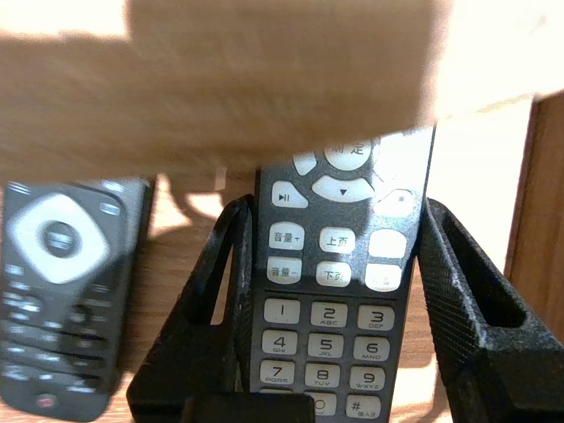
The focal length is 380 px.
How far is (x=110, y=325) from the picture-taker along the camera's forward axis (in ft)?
0.464

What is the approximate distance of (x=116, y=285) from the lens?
138mm

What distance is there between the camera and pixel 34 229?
13.3 cm

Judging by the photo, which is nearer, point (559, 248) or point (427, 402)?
point (559, 248)

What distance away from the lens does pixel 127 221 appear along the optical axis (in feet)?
0.434

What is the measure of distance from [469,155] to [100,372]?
16.0 centimetres

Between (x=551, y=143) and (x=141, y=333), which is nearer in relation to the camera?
(x=551, y=143)

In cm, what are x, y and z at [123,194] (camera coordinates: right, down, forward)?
(-5.4, -0.6, 13.0)

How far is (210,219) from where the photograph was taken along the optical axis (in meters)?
0.142

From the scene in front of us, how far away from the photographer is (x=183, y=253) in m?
0.145

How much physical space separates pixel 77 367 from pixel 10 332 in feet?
0.092

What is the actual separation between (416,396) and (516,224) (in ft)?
0.281

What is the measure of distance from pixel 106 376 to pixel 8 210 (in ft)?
0.233

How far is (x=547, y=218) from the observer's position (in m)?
0.131

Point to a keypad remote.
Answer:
[332, 281]

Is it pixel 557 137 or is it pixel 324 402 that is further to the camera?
pixel 557 137

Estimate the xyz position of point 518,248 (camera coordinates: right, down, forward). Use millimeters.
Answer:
(92, 14, 144)

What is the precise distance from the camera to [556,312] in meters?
0.130
